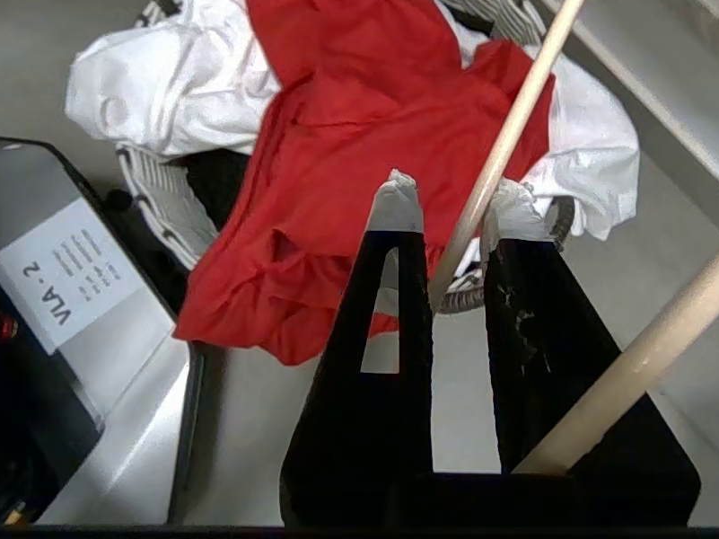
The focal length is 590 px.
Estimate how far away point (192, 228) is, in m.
0.481
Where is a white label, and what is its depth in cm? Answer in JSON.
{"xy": [65, 275], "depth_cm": 50.9}
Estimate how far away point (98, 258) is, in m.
0.514
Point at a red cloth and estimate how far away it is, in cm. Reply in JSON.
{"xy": [381, 109], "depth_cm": 40.1}
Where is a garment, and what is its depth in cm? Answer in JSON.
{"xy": [173, 86], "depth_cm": 45.3}
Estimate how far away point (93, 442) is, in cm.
48.7
